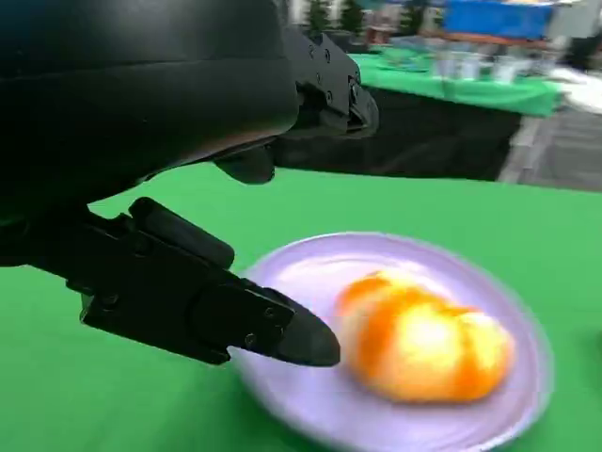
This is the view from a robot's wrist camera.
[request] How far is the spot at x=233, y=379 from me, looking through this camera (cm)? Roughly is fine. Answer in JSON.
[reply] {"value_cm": 21}
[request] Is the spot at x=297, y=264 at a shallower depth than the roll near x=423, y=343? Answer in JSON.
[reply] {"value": false}
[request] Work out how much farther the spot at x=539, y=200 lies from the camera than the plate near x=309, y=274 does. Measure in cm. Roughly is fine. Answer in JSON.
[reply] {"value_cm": 21}
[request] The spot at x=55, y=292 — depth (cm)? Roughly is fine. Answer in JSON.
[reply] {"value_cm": 27}
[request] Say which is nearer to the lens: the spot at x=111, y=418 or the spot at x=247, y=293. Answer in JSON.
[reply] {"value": "spot at x=247, y=293"}
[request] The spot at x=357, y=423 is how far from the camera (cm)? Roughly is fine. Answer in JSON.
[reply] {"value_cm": 19}
